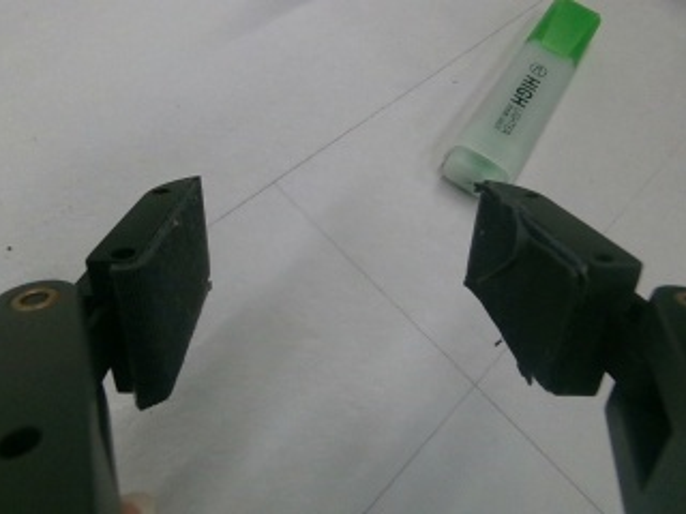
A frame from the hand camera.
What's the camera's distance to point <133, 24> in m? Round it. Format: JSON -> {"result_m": 0.18}
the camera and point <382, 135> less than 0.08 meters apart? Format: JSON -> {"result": false}
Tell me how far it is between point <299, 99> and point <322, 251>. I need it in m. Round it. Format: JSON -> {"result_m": 0.07}
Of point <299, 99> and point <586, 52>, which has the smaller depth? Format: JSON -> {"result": "point <299, 99>"}
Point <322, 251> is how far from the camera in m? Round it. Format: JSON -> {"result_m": 0.15}
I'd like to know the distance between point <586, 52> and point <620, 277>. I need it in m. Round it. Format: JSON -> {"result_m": 0.19}
